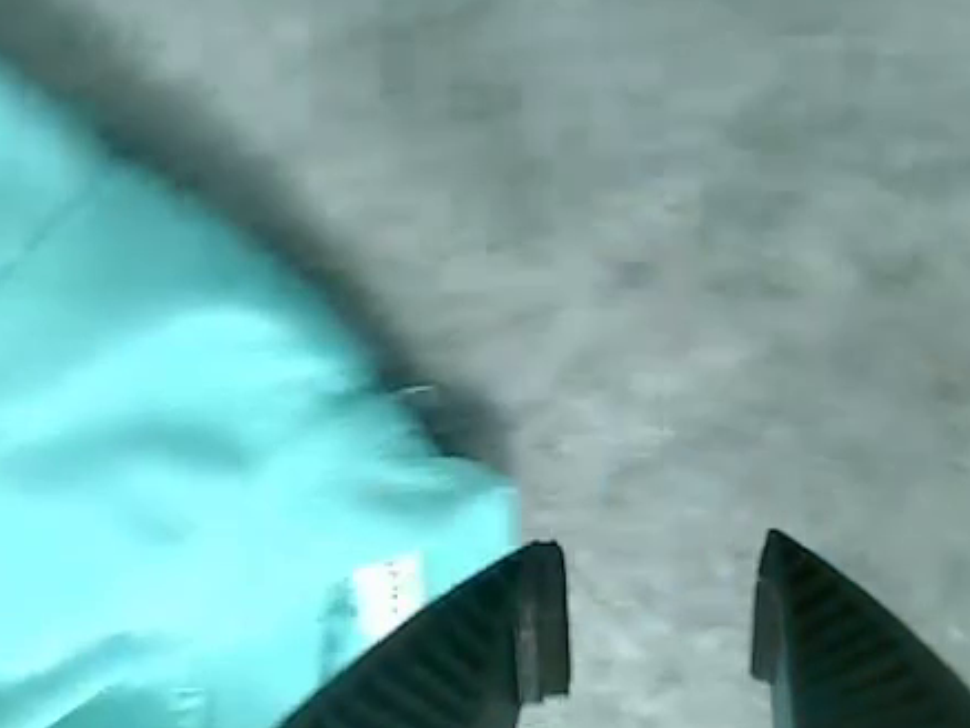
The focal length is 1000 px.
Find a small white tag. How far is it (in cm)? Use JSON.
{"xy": [389, 587], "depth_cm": 16.7}
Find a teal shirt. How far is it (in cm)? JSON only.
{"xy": [167, 453], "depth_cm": 13.6}
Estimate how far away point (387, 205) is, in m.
0.146
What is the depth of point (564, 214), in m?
0.148
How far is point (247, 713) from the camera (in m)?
0.172
